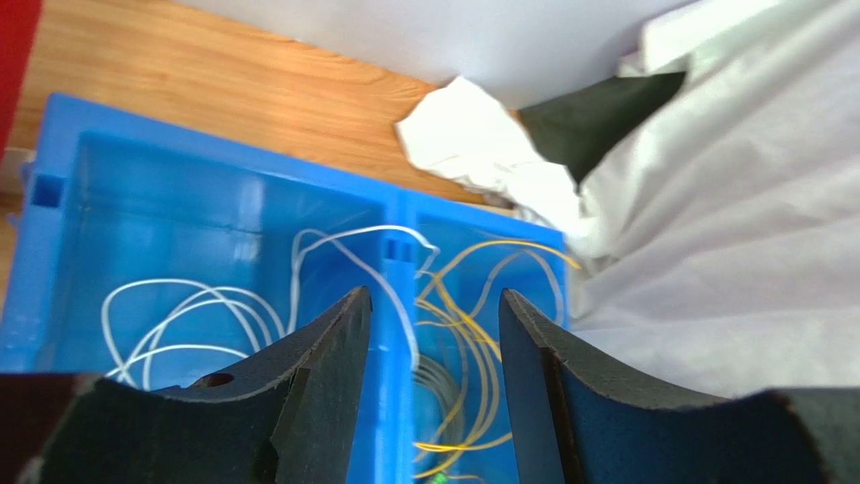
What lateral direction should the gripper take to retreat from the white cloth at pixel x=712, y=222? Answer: left
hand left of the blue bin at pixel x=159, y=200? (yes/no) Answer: no
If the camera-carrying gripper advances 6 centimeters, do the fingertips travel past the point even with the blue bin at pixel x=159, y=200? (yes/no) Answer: no
